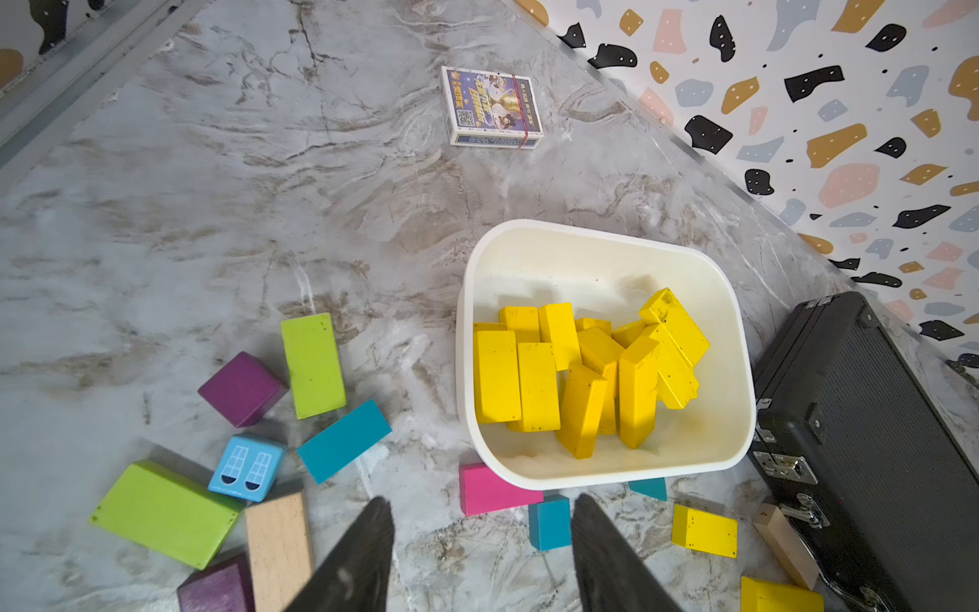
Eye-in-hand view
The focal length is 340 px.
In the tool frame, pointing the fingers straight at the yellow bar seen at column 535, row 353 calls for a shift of 3.7 cm to the right and 4.5 cm down.
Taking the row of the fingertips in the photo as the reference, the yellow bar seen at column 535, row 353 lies above it.
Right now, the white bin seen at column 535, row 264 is 21.2 cm from the gripper tips.
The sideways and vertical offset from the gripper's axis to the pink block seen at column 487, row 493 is 0.3 cm to the right and 12.1 cm down.
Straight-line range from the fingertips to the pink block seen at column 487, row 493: 15.7 cm.
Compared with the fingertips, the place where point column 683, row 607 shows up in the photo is lower.
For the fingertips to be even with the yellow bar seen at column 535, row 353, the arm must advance 14.9 cm.
